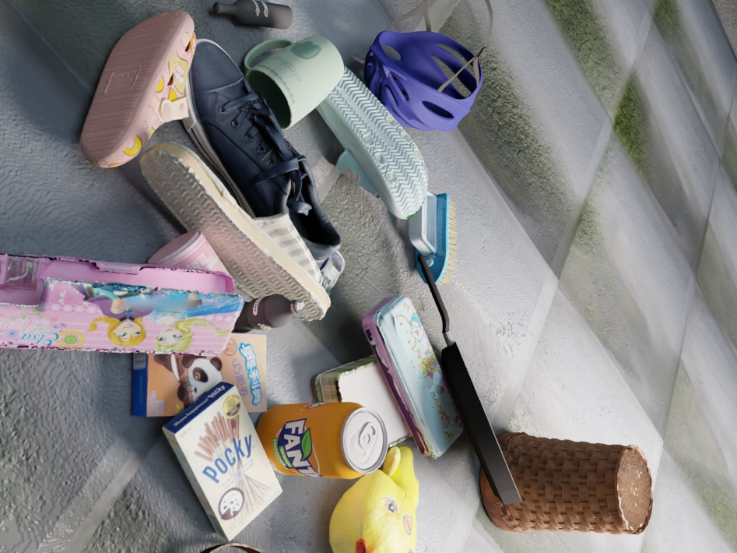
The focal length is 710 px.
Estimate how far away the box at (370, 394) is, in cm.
93.1
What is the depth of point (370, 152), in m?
0.927
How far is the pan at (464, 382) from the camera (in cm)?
98.2
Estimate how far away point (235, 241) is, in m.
0.740
